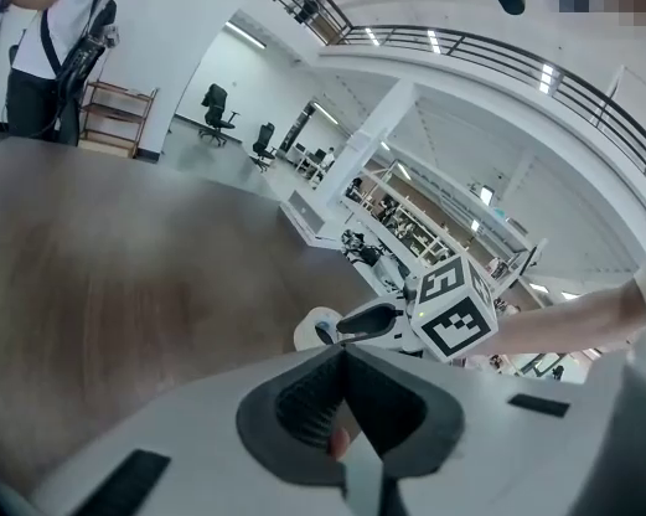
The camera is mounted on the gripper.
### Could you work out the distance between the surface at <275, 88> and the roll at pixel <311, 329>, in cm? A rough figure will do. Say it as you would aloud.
Five hundred eighty-two centimetres

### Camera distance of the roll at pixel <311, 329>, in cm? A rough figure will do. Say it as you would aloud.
Thirty-two centimetres

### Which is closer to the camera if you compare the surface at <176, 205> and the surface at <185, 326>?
The surface at <185, 326>

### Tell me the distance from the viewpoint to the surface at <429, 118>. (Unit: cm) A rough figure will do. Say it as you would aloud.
Two hundred fifty-seven centimetres

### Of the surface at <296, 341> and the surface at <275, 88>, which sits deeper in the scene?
The surface at <275, 88>

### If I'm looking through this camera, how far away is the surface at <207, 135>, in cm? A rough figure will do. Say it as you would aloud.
Three hundred sixty-nine centimetres

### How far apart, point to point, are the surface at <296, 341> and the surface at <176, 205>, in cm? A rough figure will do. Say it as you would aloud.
Forty-three centimetres

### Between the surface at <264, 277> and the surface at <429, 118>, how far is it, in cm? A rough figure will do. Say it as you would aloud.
Three hundred ninety centimetres

